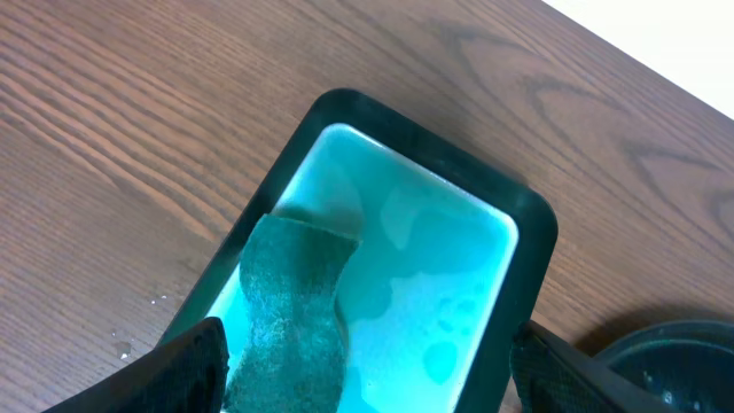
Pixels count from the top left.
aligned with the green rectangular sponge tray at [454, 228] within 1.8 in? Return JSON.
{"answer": false}
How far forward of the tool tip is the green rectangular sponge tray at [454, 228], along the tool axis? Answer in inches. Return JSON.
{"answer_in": 7}
